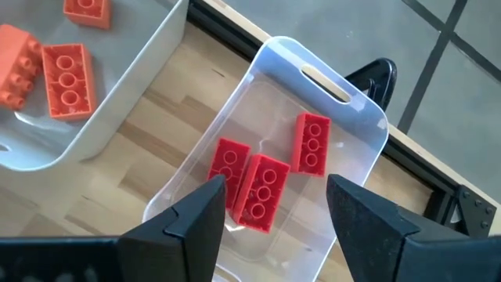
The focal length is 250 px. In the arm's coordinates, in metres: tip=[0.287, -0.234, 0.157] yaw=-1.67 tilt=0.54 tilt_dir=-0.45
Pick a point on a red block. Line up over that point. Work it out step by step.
Red block: at (260, 194)
Spot straight below the gripper: (236, 180)
Error right in the image ≈ 0.020 m
Error up in the image ≈ -0.013 m
Image right, in the arm's axes = (cos(yaw), sin(yaw)) = (cos(-1.67), sin(-1.67)) = (-0.099, -0.995)
Image up, in the arm's axes = (-sin(yaw), cos(yaw)) = (0.995, -0.099)
Move = error right * image right + error up * image up = 0.020 * (-0.099, -0.995) + (-0.013) * (0.995, -0.099) = (-0.015, -0.019) m
Target = tip + move = (0.287, -0.234) + (-0.015, -0.019) = (0.272, -0.253) m
Distance to move = sqrt((-0.015)^2 + (-0.019)^2) = 0.024 m
Lined up already (within 0.02 m)? 0.024 >= 0.02, so no
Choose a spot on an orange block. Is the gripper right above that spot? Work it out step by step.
Orange block: at (89, 16)
Spot straight below the gripper: (236, 180)
Error right in the image ≈ -0.141 m
Error up in the image ≈ 0.150 m
Image right, in the arm's axes = (cos(yaw), sin(yaw)) = (cos(-1.67), sin(-1.67)) = (-0.099, -0.995)
Image up, in the arm's axes = (-sin(yaw), cos(yaw)) = (0.995, -0.099)
Move = error right * image right + error up * image up = -0.141 * (-0.099, -0.995) + 0.150 * (0.995, -0.099) = (0.163, 0.125) m
Target = tip + move = (0.287, -0.234) + (0.163, 0.125) = (0.450, -0.109) m
Distance to move = sqrt(0.163^2 + 0.125^2) = 0.205 m
Lined up (within 0.02 m)? 0.205 >= 0.02, so no
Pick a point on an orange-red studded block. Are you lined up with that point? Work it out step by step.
Orange-red studded block: at (68, 74)
Spot straight below the gripper: (236, 180)
Error right in the image ≈ -0.152 m
Error up in the image ≈ 0.091 m
Image right, in the arm's axes = (cos(yaw), sin(yaw)) = (cos(-1.67), sin(-1.67)) = (-0.099, -0.995)
Image up, in the arm's axes = (-sin(yaw), cos(yaw)) = (0.995, -0.099)
Move = error right * image right + error up * image up = -0.152 * (-0.099, -0.995) + 0.091 * (0.995, -0.099) = (0.106, 0.142) m
Target = tip + move = (0.287, -0.234) + (0.106, 0.142) = (0.393, -0.092) m
Distance to move = sqrt(0.106^2 + 0.142^2) = 0.177 m
Lined up (within 0.02 m)? 0.177 >= 0.02, so no
